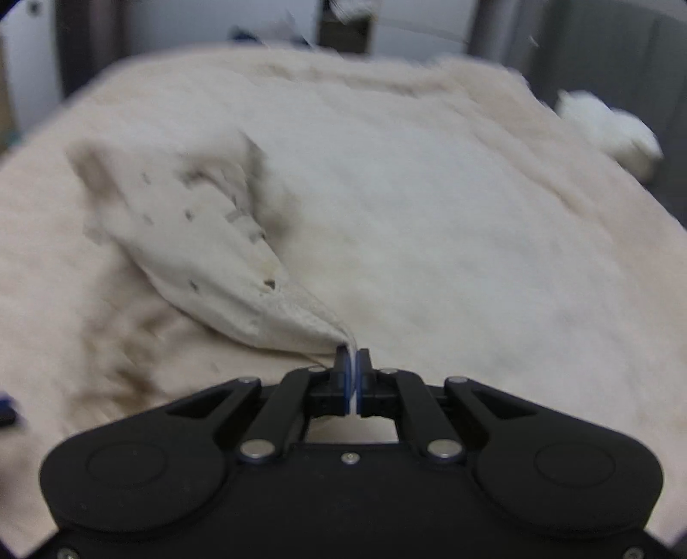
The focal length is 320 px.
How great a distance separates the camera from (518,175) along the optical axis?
1.756 feet

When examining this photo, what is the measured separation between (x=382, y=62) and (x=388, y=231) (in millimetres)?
940

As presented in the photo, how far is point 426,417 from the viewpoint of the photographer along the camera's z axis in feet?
0.225

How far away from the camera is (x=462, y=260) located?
1.210 ft

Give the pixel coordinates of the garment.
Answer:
[206, 240]

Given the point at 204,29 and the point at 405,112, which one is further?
the point at 204,29

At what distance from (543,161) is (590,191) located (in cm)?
13.2

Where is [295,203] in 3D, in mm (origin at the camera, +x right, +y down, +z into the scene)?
(-75, -106, 398)

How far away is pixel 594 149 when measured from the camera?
577 mm

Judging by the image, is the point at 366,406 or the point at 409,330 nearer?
the point at 366,406

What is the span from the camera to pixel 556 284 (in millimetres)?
364

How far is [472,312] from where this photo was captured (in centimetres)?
32.3

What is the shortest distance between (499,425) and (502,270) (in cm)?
34.6

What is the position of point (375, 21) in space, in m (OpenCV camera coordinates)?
(0.125, -1.515, 1.364)

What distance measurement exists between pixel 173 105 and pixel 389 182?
615 mm

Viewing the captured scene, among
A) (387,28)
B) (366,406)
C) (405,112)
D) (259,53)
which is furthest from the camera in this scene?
(387,28)

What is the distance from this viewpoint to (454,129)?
0.653 metres

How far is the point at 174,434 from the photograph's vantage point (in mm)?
55
